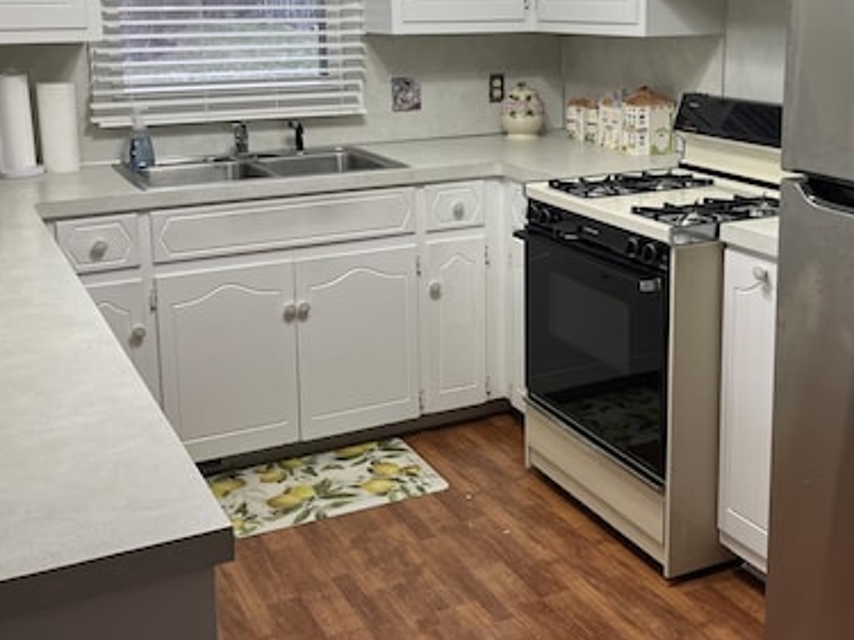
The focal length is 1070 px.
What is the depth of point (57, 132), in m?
3.375
